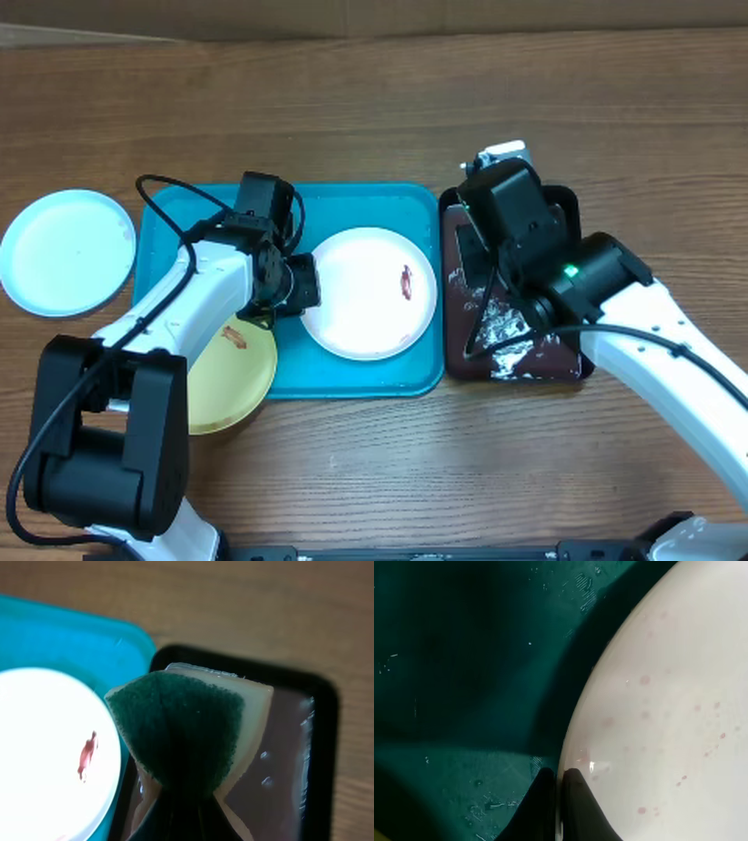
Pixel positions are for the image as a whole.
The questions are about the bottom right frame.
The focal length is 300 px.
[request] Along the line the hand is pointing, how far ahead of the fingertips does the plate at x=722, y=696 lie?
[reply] about 22 mm
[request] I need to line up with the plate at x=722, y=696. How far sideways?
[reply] right: 60 mm
